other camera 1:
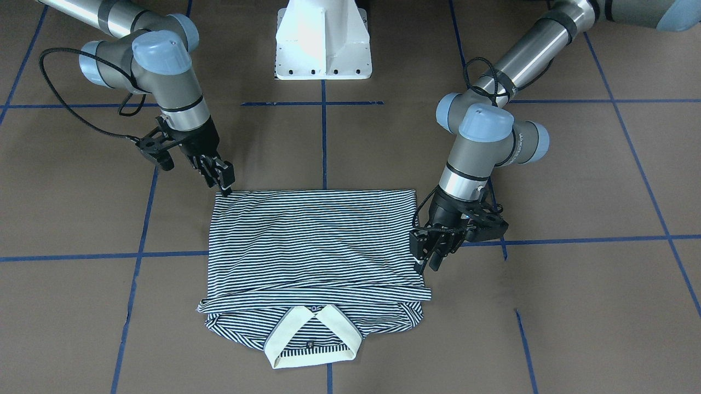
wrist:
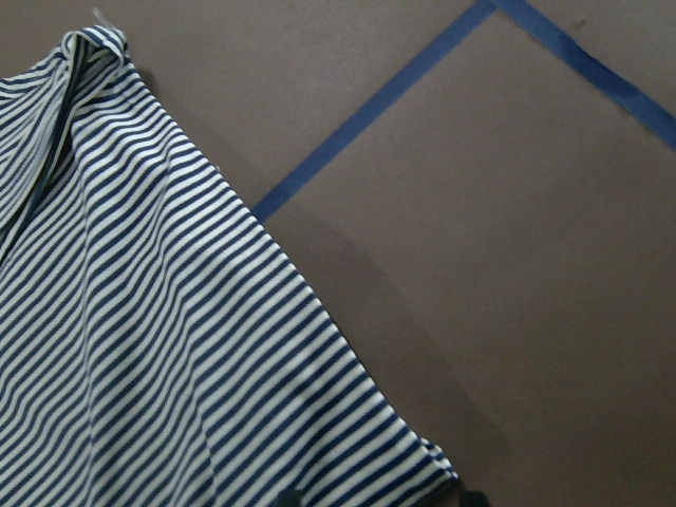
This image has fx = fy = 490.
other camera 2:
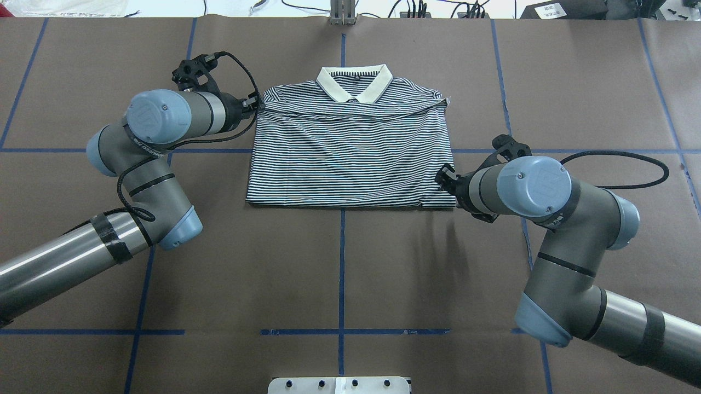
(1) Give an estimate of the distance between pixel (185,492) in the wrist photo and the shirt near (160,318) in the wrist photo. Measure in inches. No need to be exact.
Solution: 3
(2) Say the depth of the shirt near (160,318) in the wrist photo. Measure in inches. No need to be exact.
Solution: 9
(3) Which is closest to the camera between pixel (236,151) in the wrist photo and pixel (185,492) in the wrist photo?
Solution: pixel (185,492) in the wrist photo
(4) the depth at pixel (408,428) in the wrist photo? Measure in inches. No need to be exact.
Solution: 7
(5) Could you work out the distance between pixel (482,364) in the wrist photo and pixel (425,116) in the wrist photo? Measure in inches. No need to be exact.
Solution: 4
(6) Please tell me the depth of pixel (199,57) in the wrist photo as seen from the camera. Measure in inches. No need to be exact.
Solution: 10
